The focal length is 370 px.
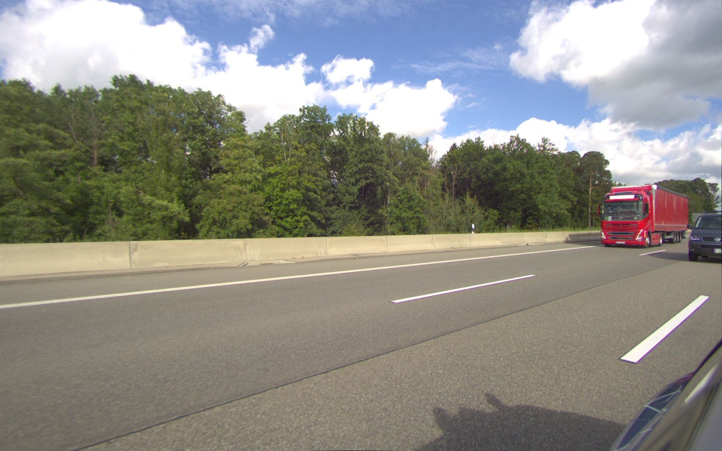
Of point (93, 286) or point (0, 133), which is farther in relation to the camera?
point (0, 133)

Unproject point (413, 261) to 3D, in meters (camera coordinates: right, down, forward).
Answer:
(2.21, 1.46, 14.26)

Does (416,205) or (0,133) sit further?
(416,205)

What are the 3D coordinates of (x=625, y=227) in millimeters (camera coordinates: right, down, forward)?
(17437, 396, 24116)

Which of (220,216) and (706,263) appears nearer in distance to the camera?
(706,263)

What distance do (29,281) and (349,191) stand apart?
5811cm

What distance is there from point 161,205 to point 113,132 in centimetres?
2071

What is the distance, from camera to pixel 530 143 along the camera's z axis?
64.1 meters

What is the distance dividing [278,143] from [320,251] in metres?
39.5

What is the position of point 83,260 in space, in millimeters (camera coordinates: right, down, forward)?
(-7363, 1014, 10085)

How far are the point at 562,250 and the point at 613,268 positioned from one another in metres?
8.99

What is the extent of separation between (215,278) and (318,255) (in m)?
5.71

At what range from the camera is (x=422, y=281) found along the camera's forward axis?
9394 mm

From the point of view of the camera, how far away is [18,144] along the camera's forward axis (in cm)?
2698

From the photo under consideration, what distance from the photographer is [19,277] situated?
28.9 ft

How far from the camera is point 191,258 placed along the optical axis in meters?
11.8

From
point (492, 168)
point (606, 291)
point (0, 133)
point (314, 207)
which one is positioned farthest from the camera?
point (492, 168)

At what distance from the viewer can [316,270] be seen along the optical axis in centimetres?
1132

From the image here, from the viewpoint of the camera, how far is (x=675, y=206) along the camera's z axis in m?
28.6

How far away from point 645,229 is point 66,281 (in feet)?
95.0

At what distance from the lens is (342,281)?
9.31m

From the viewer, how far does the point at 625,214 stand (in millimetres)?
24148

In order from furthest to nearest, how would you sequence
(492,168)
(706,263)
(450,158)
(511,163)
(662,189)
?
(450,158)
(492,168)
(511,163)
(662,189)
(706,263)
